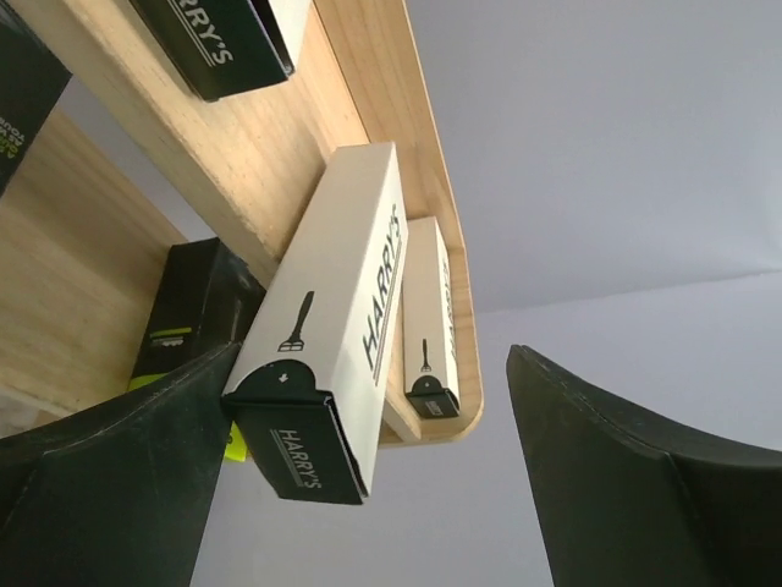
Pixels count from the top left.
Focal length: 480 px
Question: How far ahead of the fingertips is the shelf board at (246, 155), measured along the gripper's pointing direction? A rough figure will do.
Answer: 0.07 meters

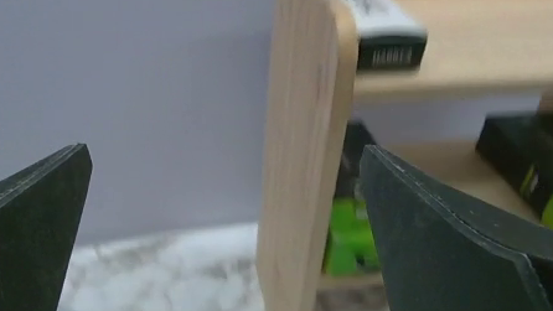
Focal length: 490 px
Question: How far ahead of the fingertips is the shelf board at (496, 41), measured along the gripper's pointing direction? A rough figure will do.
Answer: 0.24 meters

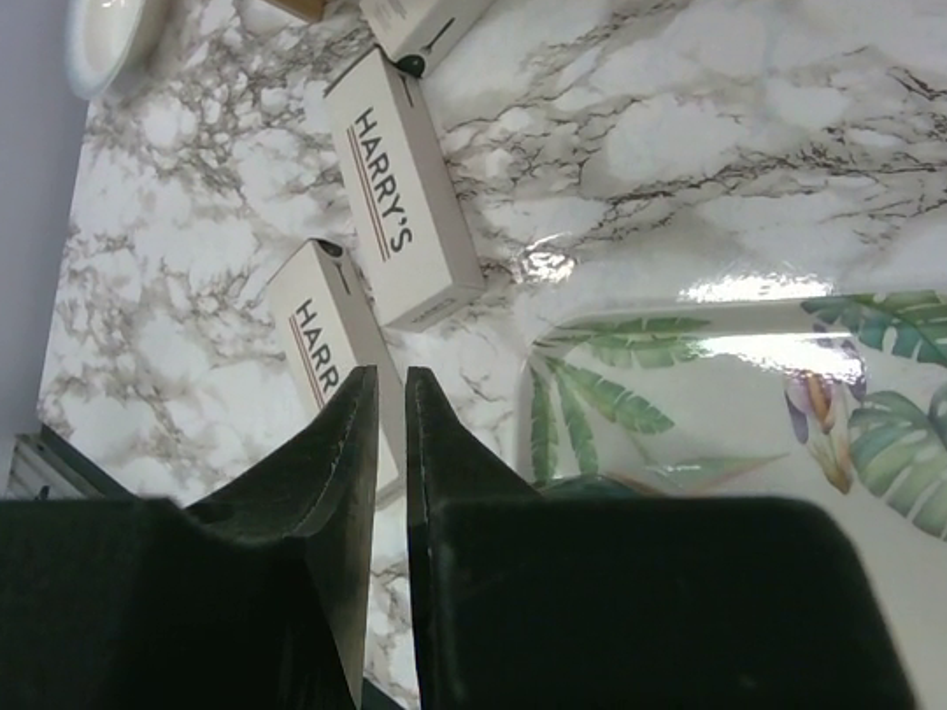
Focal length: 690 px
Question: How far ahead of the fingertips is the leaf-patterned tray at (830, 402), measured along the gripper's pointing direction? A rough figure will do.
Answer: 0.06 meters

